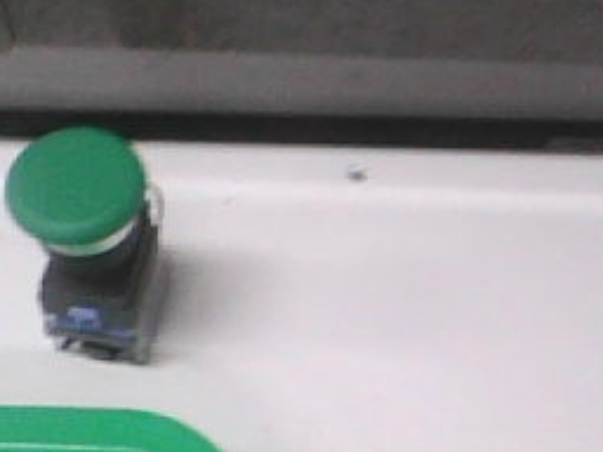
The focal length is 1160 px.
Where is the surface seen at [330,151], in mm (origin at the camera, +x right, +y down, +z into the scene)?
(10, -26, 410)

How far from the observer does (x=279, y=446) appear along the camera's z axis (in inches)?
13.64

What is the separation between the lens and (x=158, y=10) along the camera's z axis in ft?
1.136

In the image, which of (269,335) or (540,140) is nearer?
(269,335)

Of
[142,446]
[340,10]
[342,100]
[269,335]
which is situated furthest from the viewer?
[342,100]

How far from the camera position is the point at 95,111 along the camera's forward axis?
0.415 metres

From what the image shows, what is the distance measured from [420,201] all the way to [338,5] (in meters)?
0.085

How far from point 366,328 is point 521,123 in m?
0.102

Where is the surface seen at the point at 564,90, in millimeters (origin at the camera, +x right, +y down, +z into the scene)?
(89, -46, 397)

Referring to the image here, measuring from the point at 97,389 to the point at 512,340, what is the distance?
13.0 cm

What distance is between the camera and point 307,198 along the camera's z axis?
39.8 centimetres

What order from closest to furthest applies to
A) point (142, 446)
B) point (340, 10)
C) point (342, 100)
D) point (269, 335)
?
point (142, 446)
point (340, 10)
point (269, 335)
point (342, 100)

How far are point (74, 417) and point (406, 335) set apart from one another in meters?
0.110

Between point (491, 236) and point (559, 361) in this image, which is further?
point (491, 236)

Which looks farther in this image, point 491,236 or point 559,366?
point 491,236

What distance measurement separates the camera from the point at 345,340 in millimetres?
367

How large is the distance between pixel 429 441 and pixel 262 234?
0.089 meters

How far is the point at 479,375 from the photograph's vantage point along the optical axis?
14.22 inches

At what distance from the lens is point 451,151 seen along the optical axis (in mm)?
411

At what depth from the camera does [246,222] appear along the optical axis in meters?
0.392

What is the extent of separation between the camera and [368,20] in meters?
0.346

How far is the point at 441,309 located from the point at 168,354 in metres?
0.088

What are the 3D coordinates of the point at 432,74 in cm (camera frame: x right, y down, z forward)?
(4.4, -5.1, 38.9)
